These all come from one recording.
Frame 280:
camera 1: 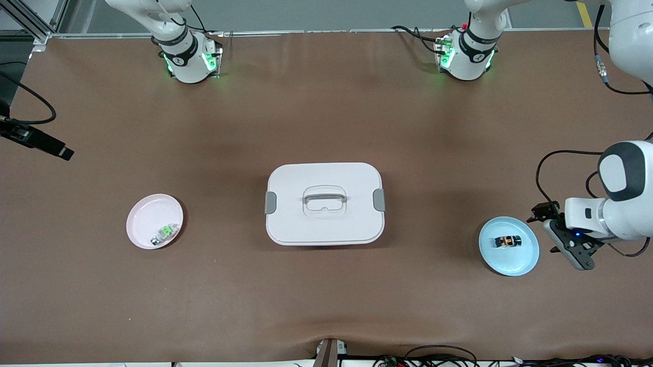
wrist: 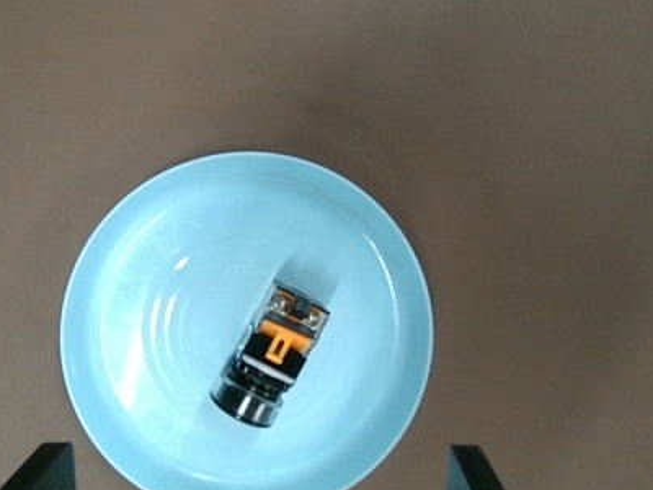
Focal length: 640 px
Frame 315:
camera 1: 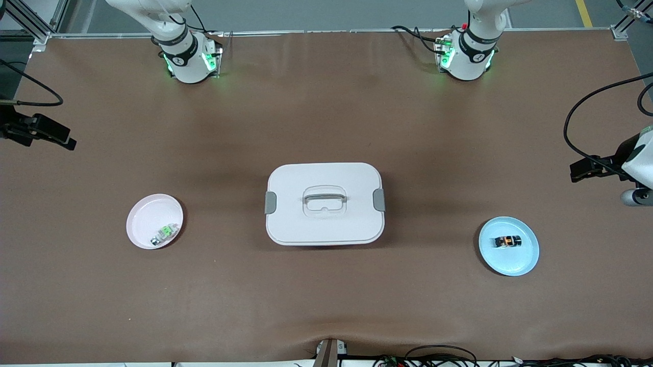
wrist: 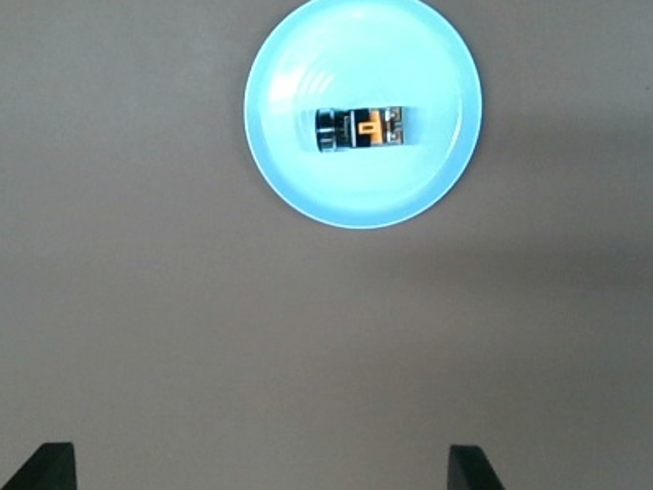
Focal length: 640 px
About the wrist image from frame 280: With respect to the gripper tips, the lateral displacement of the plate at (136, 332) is 7.4 cm left.
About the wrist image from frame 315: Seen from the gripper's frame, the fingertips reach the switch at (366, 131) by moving 5.8 cm right, 11.7 cm up and 32.8 cm forward.
